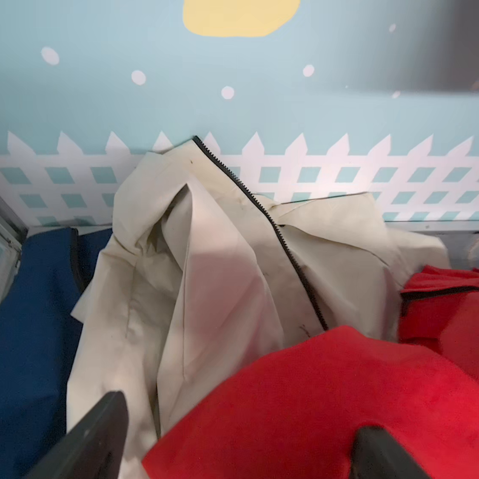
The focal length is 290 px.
> Up or down in the image to point at the zip at [213, 158]?
Up.
> Looking at this frame, should the TCP go left to align with the zip at [213, 158]? (yes/no)
Yes.
> Advance the TCP 50 cm along its approach direction: would it remain short of the zip at [213, 158]? (yes/no)
No.
